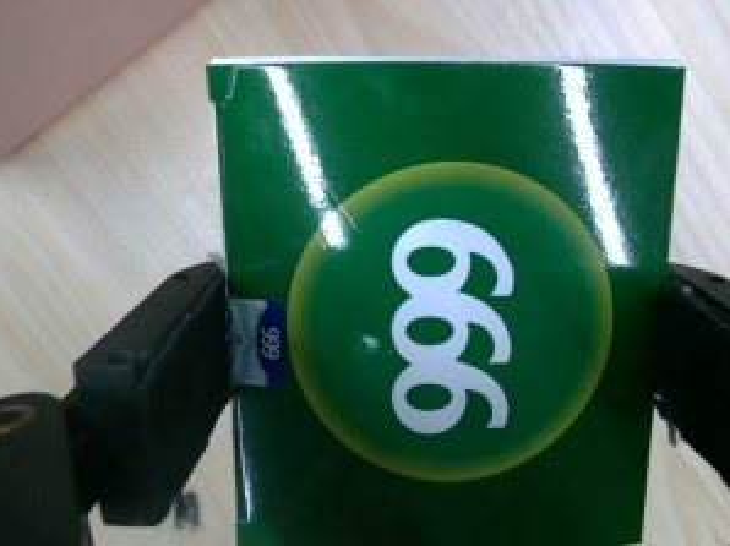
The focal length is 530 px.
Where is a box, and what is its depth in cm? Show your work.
Position in the image: (447, 187)
Edge pixels: (233, 301), (652, 301)
Size in pixels = 652 - 233 = 419 px
Physical size: about 6.8 cm
Depth = focal length * physical size / size in pixels = 530 * 6.8 / 419 = 8.6 cm
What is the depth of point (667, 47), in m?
0.213
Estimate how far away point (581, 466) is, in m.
0.090
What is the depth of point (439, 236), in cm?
8.4
